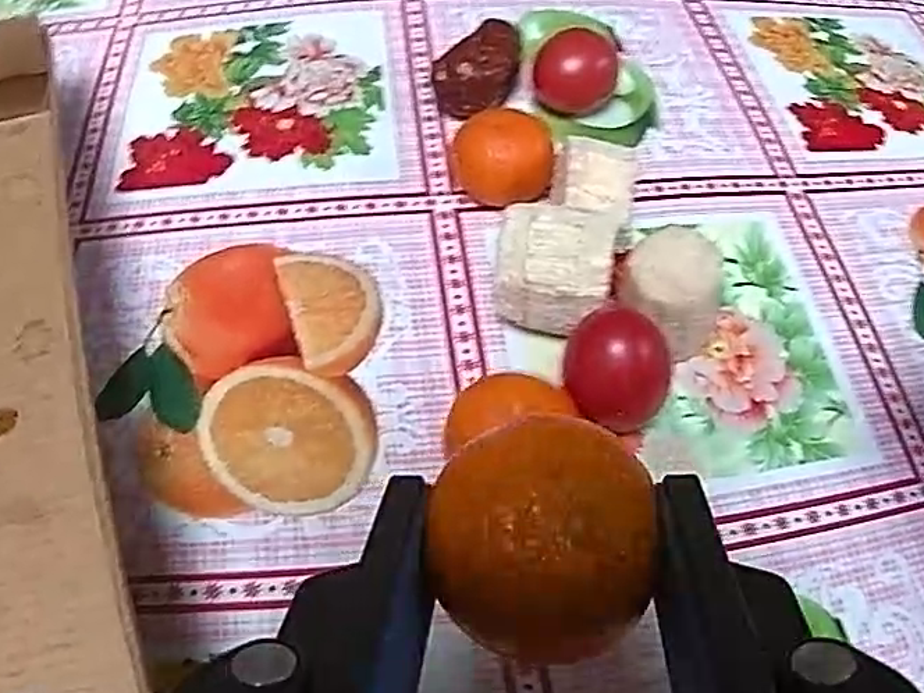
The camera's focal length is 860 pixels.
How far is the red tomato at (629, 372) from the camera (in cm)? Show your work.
Physical size ≈ 2.8 cm
Edges: (568, 342), (667, 392)
Apparent size = √((667 - 568)² + (392 - 342)²) = 111 px
Depth = focal length · physical size / apparent size = 860 · 2.8 / 111 = 21.7 cm
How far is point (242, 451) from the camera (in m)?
0.21
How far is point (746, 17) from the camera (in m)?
0.36
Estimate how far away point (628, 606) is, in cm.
10.6
